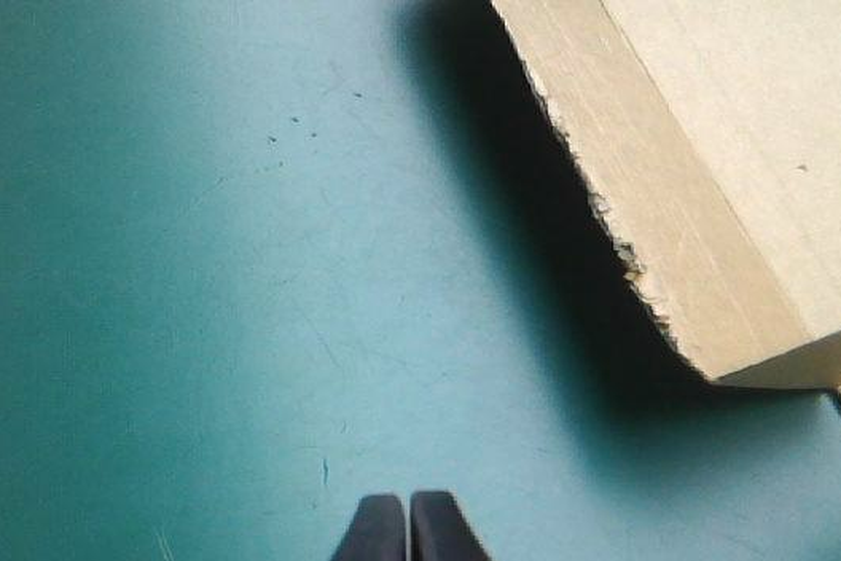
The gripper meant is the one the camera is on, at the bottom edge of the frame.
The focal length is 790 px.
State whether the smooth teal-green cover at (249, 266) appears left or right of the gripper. left
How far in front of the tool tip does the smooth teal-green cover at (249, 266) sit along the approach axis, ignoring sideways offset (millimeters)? 183 mm
